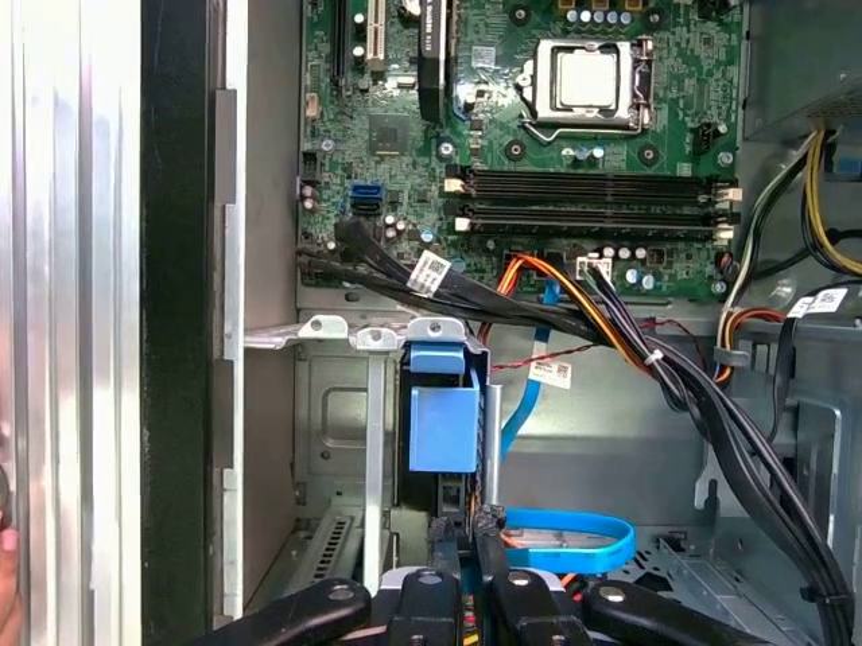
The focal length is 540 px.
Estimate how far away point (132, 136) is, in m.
0.315
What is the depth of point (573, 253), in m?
0.292
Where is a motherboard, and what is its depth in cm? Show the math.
Position in the image: (560, 131)
Edges: (302, 144), (735, 151)
Size in the image = √((735 − 302)² + (151 − 144)²) = 433 px
Actual size ≈ 24.2 cm
Distance = focal length × actual size / size in the image = 540 × 24.2 / 433 = 30.2 cm
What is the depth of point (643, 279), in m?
0.293
